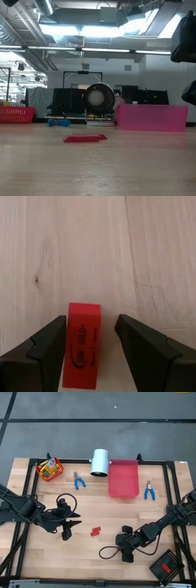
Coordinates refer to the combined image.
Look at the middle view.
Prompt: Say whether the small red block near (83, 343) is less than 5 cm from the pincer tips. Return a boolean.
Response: true

